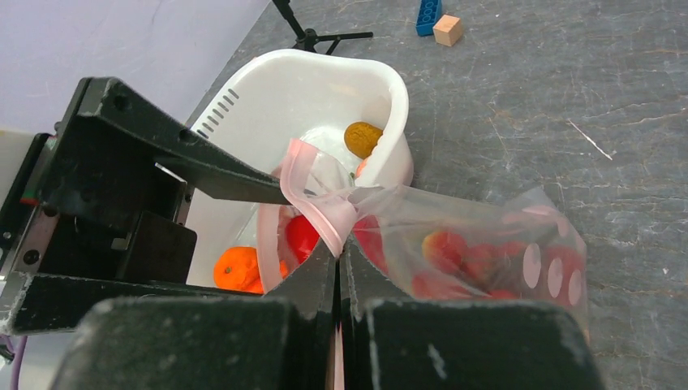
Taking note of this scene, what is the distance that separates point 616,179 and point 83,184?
1.489ft

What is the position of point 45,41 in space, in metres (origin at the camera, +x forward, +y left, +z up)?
(0.614, 0.523, 0.274)

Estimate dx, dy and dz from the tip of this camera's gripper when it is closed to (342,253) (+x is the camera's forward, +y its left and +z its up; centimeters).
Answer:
(-3.5, -0.2, -0.2)

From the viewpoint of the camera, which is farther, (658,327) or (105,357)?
(658,327)

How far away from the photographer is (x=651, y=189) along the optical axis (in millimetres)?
347

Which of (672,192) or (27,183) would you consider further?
(672,192)

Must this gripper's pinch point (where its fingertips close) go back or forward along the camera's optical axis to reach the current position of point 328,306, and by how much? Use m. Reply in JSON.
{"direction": "back", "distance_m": 0.077}

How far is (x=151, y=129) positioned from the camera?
164mm

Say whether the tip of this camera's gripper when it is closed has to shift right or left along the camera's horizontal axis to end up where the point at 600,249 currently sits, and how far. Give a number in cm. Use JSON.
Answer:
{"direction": "right", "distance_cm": 25.7}

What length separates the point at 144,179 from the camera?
183 mm

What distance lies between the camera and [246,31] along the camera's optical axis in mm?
844

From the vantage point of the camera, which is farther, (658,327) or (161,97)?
(161,97)

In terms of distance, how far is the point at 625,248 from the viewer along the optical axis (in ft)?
1.100

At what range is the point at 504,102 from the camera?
0.458 meters

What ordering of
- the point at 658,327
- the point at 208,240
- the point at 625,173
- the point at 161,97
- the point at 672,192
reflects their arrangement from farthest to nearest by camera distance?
the point at 161,97, the point at 208,240, the point at 625,173, the point at 672,192, the point at 658,327

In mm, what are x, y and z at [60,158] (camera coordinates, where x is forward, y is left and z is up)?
(143, 116, 16)

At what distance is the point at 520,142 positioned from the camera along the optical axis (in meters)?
0.426

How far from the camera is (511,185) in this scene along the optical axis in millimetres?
408

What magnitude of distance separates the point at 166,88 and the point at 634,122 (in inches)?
33.45

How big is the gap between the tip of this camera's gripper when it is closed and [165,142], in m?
0.096

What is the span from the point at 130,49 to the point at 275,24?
12.09 inches

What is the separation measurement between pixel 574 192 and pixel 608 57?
0.189m

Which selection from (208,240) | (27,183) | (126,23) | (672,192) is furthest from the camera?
(126,23)

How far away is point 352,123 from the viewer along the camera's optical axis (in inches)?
19.28

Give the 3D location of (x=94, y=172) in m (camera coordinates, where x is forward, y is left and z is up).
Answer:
(0.157, 0.112, 0.011)

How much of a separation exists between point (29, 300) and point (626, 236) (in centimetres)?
44.5

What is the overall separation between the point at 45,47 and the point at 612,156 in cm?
88.1
